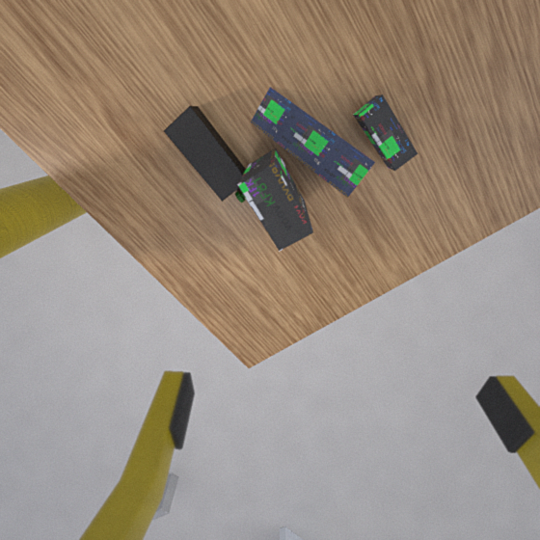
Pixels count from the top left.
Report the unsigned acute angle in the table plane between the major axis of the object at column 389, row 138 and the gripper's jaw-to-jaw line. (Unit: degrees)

48°

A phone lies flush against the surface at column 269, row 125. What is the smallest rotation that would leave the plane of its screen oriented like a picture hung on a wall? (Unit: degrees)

59°

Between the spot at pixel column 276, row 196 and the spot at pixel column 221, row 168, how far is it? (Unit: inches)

4 in

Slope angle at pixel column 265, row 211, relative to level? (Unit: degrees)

0°

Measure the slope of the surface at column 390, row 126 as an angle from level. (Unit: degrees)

0°

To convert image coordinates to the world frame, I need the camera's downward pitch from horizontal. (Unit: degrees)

63°

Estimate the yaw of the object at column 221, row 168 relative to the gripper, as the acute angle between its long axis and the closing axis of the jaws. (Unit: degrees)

51°

